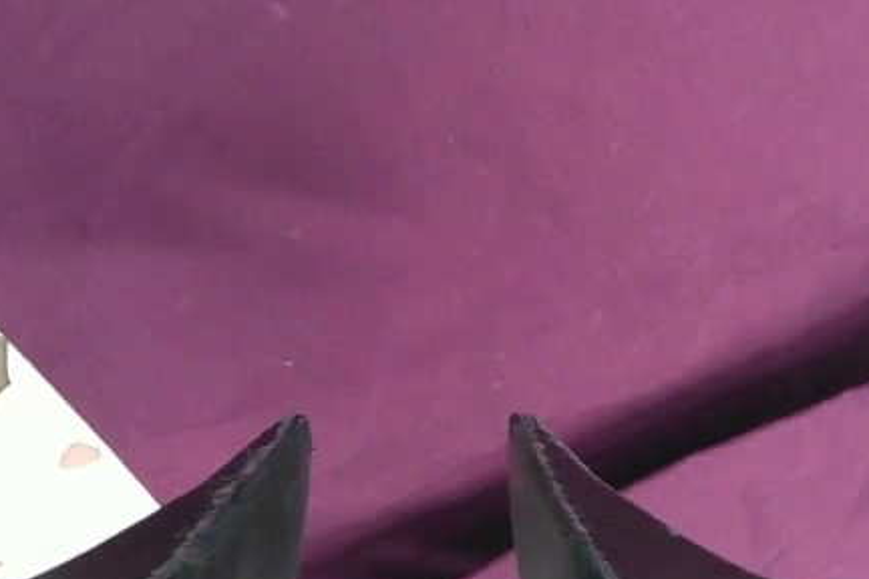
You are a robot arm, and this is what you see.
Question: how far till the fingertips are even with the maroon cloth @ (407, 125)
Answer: Roughly 6.9cm ahead of the tips.

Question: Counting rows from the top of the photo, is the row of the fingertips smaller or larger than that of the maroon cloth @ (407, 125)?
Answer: The row number is larger for the fingertips.

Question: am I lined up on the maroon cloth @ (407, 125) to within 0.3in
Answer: No.

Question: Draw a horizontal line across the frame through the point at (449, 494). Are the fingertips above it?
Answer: Yes.

